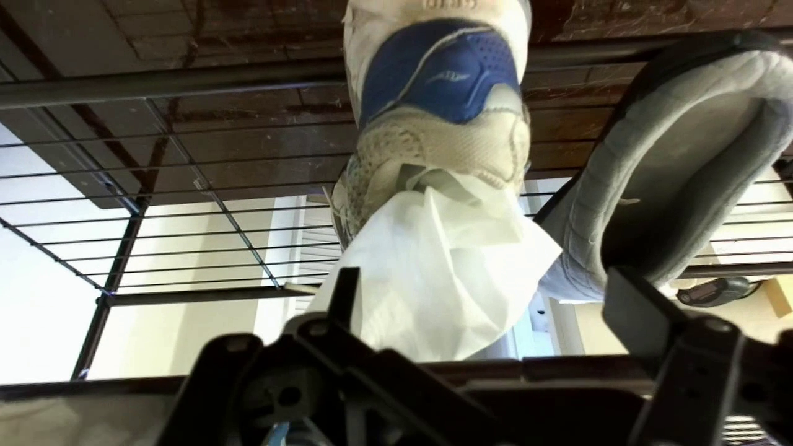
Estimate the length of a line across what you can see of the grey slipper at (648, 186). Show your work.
Physical size ≈ 21.0 cm
Edges: (556, 297), (773, 38)
Apparent size = √((773 − 556)² + (297 − 38)²) = 338 px
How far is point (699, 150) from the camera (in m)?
0.26
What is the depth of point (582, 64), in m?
0.25
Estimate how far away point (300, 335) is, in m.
0.11
